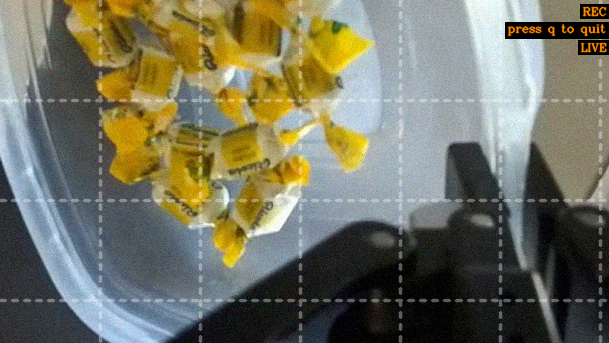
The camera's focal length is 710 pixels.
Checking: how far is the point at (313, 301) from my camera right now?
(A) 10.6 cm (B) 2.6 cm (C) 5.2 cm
(A) 10.6 cm

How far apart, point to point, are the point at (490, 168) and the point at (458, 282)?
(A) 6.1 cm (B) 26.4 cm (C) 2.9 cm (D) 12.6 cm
(A) 6.1 cm

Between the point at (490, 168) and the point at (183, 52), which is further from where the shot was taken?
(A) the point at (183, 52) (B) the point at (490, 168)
(A) the point at (183, 52)

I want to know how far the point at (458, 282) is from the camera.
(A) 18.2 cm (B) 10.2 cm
(B) 10.2 cm

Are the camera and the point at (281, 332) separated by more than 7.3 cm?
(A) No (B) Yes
(B) Yes

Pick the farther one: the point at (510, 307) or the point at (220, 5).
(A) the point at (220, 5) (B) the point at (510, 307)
(A) the point at (220, 5)

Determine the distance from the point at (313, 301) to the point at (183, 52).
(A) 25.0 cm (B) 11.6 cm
(B) 11.6 cm

